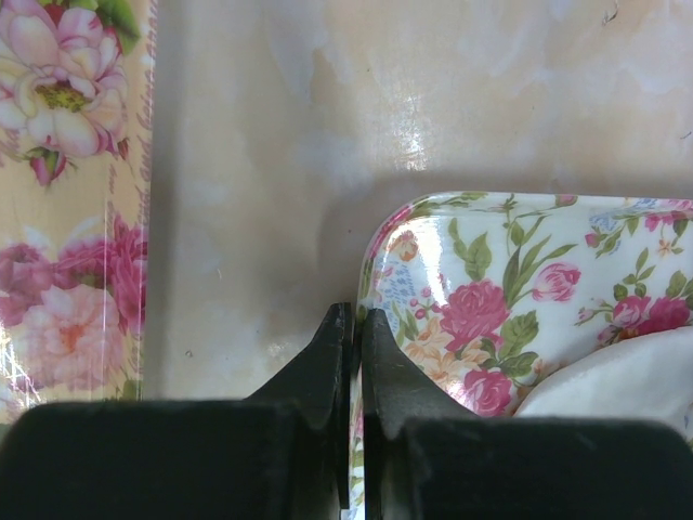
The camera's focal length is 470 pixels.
Should the white floral tray at (511,278) go down or up in the frame in order to reach the dumpling wrapper at (642,378)?
A: down
B: up
Answer: A
State whether the dumpling wrapper at (642,378) lies to the right or left of the white floral tray at (511,278) as seen in the image.
A: left
B: right
Answer: B
